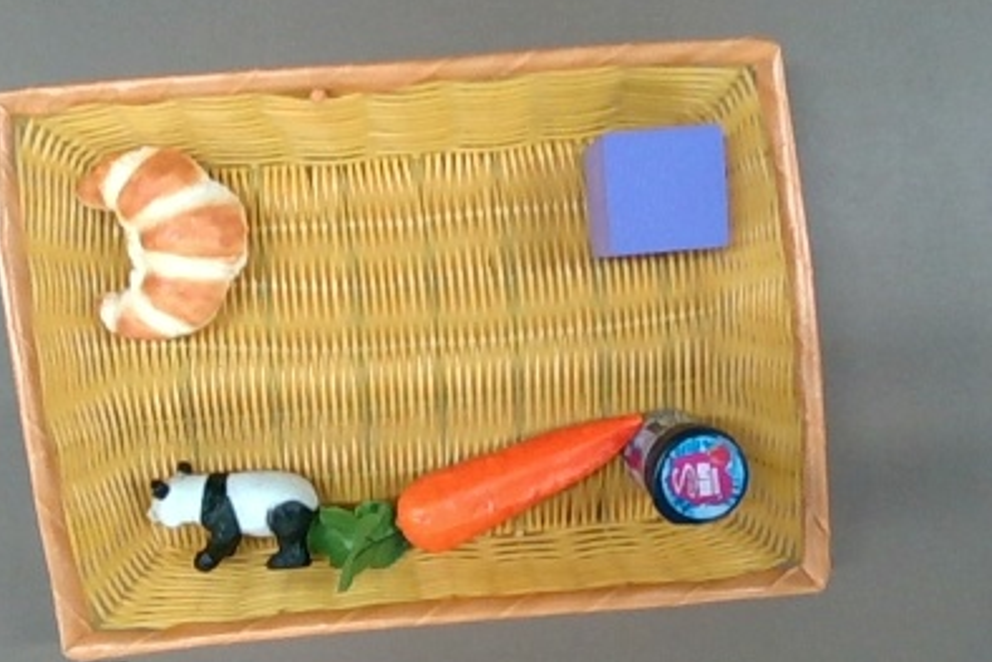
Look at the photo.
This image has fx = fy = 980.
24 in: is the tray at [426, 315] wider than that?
nope
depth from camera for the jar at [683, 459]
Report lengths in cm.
46.8 cm
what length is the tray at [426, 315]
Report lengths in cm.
39.4 cm
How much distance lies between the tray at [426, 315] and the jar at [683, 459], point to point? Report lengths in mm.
164 mm
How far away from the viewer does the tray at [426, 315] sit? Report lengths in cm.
54.2 cm
